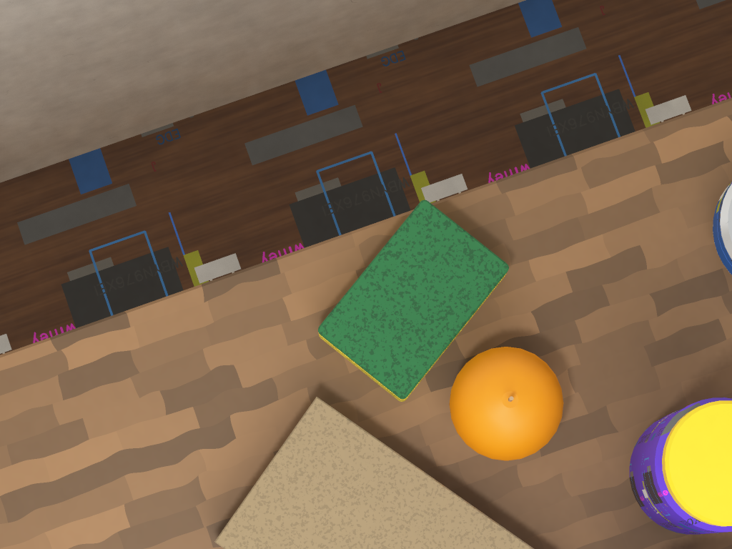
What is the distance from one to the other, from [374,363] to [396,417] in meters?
0.04

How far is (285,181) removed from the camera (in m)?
2.25

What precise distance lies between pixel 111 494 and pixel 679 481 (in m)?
0.36

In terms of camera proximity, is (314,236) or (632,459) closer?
(632,459)

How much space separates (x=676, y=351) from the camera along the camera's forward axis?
1.30 meters

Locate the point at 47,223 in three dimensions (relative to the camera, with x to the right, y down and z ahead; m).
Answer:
(-0.344, -0.055, 2.246)

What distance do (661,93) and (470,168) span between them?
0.738ft

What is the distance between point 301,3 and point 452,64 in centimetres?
33.8

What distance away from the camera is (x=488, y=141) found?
226.2 centimetres

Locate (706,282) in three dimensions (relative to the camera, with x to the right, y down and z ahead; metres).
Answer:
(0.213, 0.005, 1.304)

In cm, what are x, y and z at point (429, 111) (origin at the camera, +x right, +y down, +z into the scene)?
(6.9, -17.8, 226.6)

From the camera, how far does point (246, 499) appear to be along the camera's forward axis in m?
1.25

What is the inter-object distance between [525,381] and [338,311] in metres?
0.12

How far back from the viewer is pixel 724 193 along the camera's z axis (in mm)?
1291

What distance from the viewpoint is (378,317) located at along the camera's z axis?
1272mm

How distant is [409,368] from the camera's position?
126.8cm

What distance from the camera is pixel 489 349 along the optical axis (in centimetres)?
126.0

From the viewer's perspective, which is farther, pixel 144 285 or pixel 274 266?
pixel 144 285

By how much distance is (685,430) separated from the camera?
1.16 metres

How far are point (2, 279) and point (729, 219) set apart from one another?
1.14 m

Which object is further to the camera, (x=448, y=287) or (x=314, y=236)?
(x=314, y=236)
